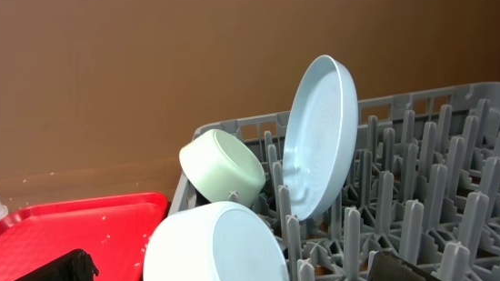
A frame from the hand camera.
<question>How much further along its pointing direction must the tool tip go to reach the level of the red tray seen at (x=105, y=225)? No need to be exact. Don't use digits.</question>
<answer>twenty-nine centimetres</answer>
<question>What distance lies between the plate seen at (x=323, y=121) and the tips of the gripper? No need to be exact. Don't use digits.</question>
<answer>twenty-nine centimetres</answer>
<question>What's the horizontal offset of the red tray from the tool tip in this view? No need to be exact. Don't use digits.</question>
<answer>nineteen centimetres left</answer>
